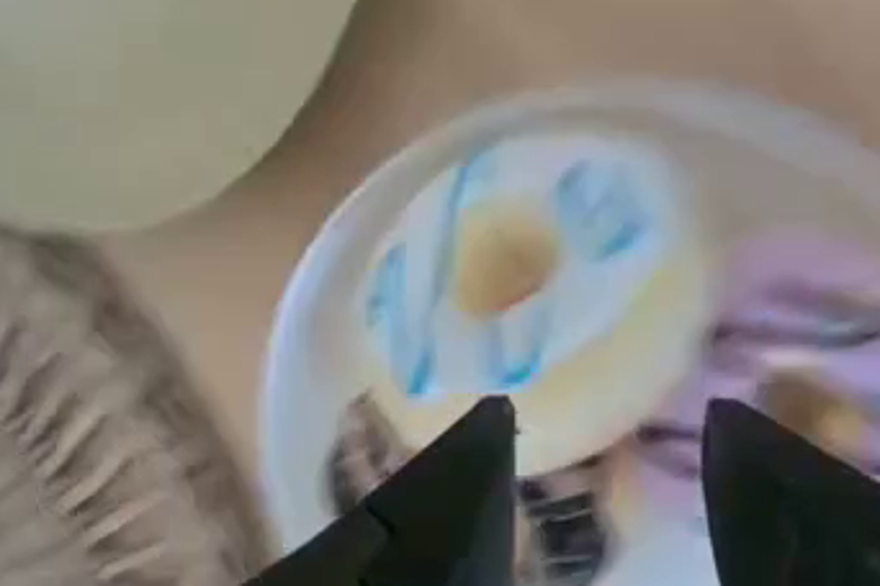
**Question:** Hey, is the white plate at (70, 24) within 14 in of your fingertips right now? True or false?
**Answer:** true

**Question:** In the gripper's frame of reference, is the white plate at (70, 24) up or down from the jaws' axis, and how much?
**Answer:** up by 2.0 in

